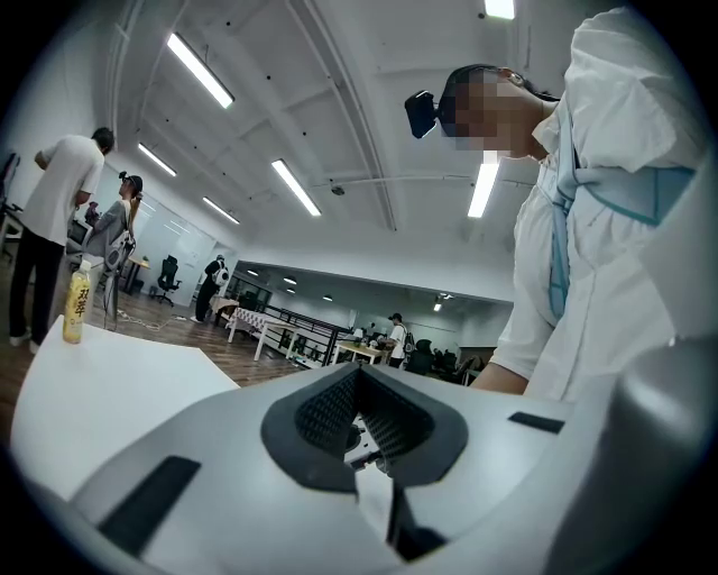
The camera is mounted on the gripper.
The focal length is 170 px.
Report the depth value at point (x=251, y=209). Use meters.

roughly 4.273 m

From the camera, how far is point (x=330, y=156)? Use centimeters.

roughly 234.9 cm

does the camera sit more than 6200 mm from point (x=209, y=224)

no

